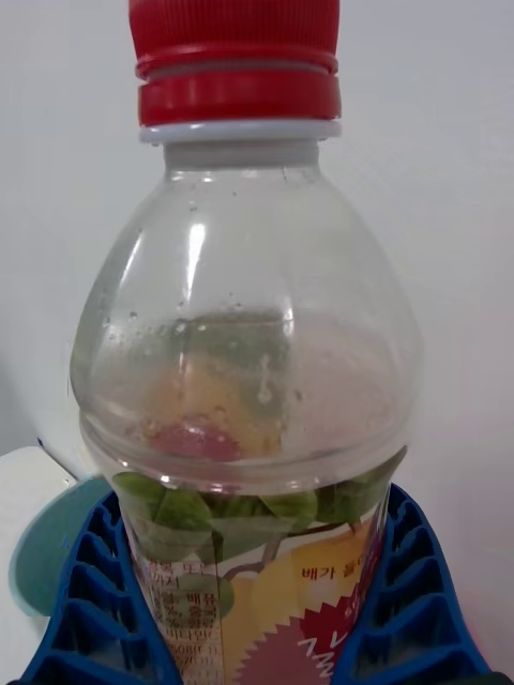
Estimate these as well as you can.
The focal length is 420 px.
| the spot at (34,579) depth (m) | 0.29 |
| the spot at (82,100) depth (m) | 0.36 |
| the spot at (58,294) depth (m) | 0.52 |
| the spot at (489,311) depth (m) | 0.19 |
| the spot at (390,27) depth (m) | 0.18 |
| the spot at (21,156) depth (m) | 0.47 |
